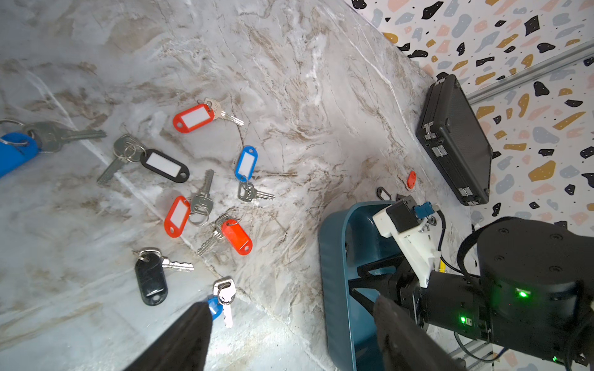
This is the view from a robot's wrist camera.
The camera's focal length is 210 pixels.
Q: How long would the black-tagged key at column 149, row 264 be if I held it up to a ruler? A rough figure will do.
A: 5 cm
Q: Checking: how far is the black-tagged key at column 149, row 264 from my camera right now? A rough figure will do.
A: 21 cm
